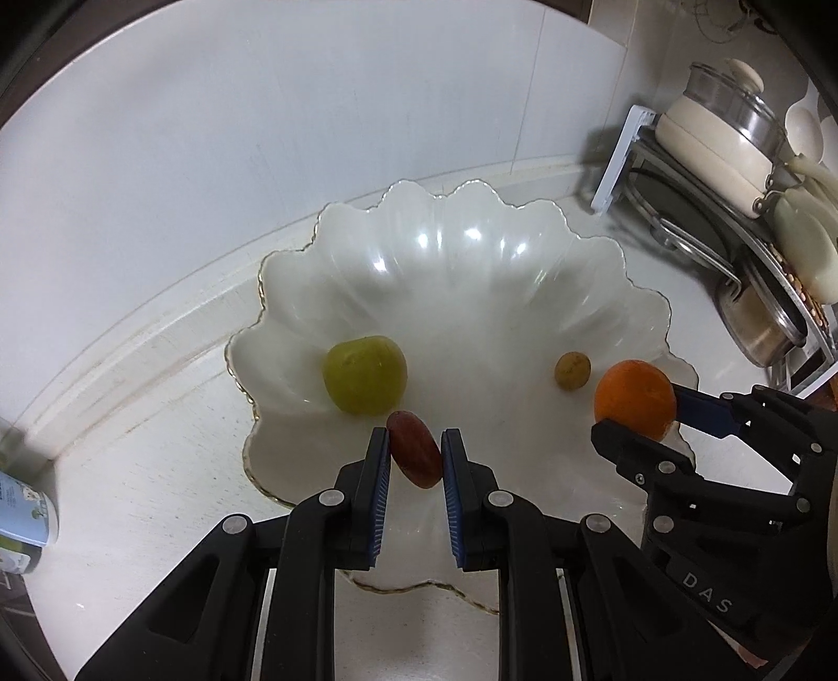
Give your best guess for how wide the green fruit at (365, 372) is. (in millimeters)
47 millimeters

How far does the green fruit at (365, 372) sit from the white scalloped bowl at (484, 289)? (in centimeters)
13.6 centimeters

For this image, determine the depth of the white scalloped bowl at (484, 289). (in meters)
0.257 meters

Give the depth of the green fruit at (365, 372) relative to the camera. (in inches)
6.7 inches

